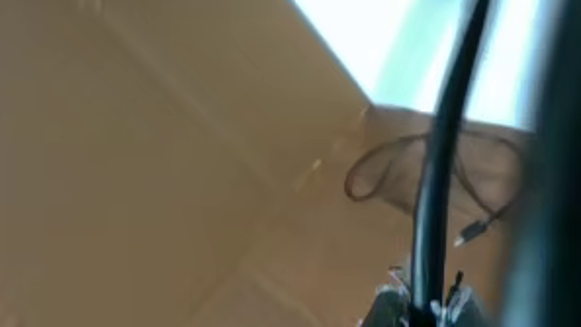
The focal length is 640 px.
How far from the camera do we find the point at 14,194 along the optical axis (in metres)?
0.88

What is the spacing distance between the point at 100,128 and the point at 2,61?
5.54 inches

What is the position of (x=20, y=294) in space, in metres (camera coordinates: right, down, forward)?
(-0.340, 0.167, 0.915)

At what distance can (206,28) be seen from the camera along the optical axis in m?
0.95

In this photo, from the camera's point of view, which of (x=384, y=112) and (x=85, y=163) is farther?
(x=384, y=112)

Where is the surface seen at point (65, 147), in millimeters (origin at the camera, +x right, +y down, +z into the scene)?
(-286, -23, 899)

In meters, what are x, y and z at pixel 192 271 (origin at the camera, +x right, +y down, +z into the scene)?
(-0.140, 0.160, 1.020)

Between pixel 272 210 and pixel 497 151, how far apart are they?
399mm

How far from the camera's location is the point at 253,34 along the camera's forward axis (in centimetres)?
98.1

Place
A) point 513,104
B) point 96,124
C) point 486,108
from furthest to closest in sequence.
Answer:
point 96,124
point 486,108
point 513,104

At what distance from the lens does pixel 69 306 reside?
945 mm

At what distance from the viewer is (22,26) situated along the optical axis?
0.85m

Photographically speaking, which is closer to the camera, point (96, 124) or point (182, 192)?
point (96, 124)

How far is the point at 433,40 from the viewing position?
792 mm

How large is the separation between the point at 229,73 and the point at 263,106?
7.6 centimetres

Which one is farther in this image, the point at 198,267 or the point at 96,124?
the point at 198,267

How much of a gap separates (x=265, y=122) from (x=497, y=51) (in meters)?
0.42

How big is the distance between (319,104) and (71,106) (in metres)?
0.37

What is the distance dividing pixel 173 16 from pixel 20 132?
0.24m

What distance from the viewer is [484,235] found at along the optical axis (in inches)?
28.59

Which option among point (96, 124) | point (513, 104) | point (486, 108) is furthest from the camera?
point (96, 124)

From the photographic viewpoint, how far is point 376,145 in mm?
1003

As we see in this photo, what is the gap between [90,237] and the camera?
36.95 inches
